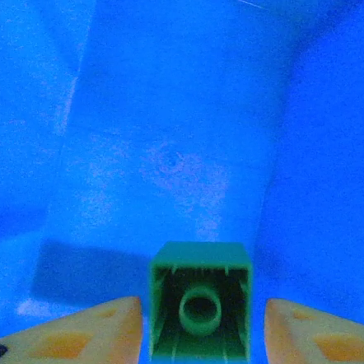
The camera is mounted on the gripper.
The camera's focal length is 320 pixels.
**Question:** Determine how far the end effector tips are from the green lego at x=198, y=309. Give it in centimetres. Tell me briefly.
**Answer:** About 0.3 centimetres.

